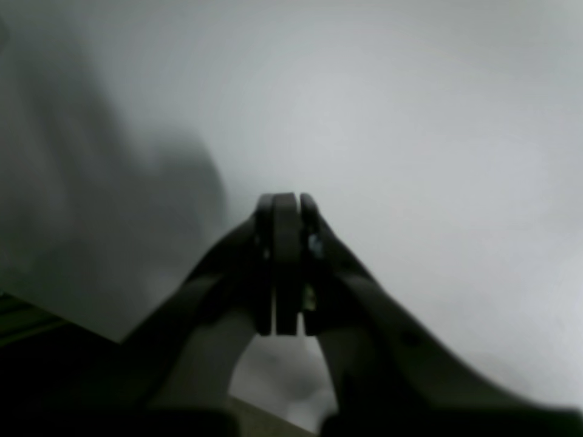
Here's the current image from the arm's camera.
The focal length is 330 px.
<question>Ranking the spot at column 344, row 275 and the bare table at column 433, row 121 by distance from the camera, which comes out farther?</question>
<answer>the bare table at column 433, row 121</answer>
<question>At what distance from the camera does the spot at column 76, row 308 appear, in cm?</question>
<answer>roughly 24.1 cm</answer>
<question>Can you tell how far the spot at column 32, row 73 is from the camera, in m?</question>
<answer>roughly 0.268 m</answer>
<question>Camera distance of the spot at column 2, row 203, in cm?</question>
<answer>roughly 27.4 cm</answer>
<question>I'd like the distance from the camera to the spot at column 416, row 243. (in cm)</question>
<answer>roughly 17.0 cm</answer>
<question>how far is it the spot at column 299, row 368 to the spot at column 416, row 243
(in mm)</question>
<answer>roughly 95 mm</answer>
